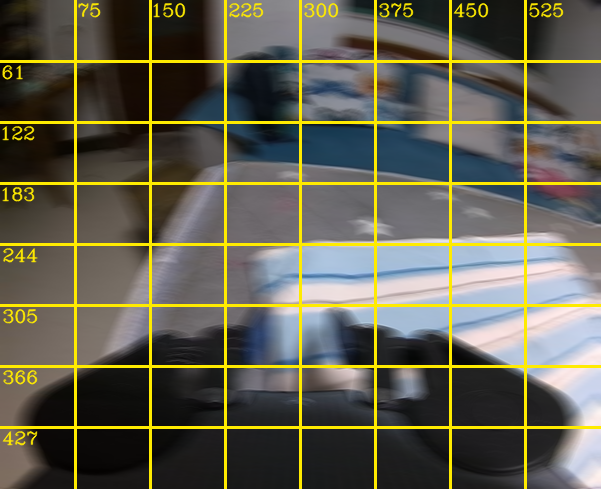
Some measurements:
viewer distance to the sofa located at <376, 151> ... 1.149 metres
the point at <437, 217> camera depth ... 0.306 metres
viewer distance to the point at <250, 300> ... 0.218 metres
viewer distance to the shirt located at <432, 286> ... 0.226 metres
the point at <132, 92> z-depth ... 1.665 metres
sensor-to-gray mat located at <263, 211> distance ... 0.296 metres
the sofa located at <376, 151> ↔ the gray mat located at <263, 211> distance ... 1.006 metres
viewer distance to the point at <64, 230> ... 1.210 metres
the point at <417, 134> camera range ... 1.355 metres
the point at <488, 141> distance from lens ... 1.264 metres
